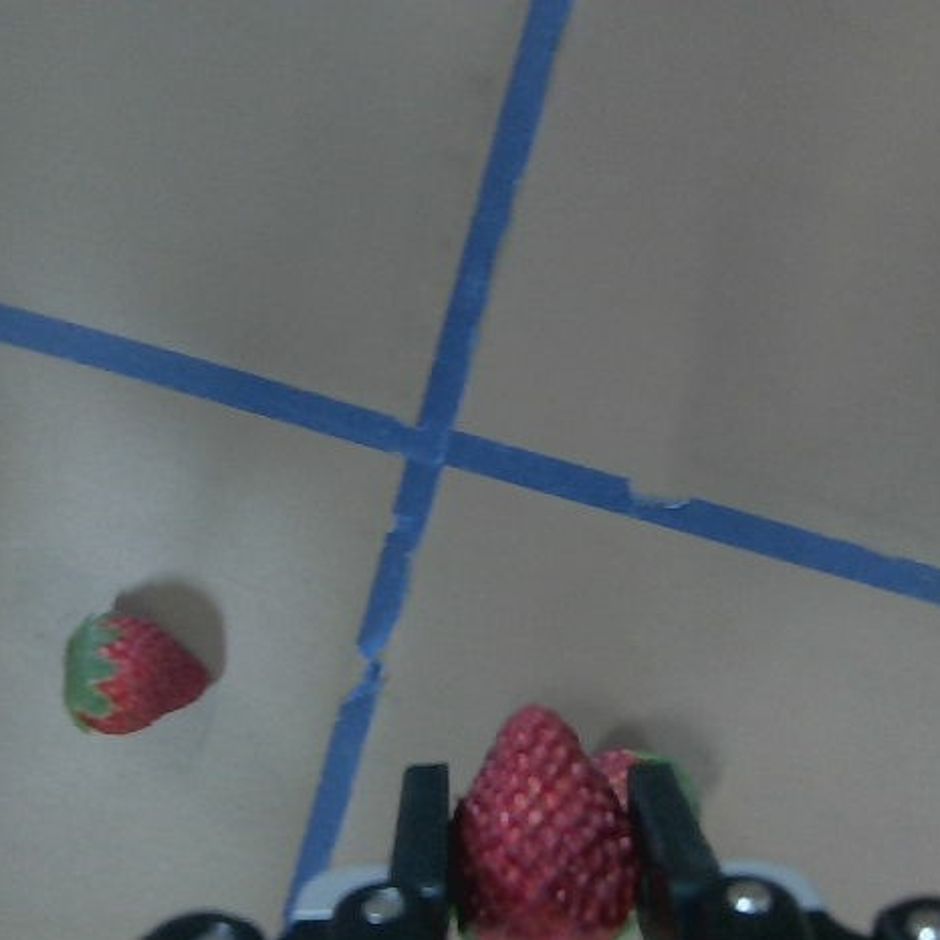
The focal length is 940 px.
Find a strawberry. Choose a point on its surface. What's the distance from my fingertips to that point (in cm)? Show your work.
Where the fingertips would meet: pixel (538, 824), depth ≈ 16.0 cm
Strawberry: pixel (130, 674), depth ≈ 23.4 cm
Forward = object depth - fingertip depth = 23.4 - 16.0 = 7.4 cm
Right of the fingertips ≈ -9.6 cm
Down from the fingertips ≈ -1.1 cm
Distance = √(forward² + right² + down²) = √(7.4² + (-9.6)² + (-1.1)²) = 12.2 cm
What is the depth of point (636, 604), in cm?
25.4
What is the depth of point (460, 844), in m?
0.138
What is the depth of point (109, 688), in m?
0.231
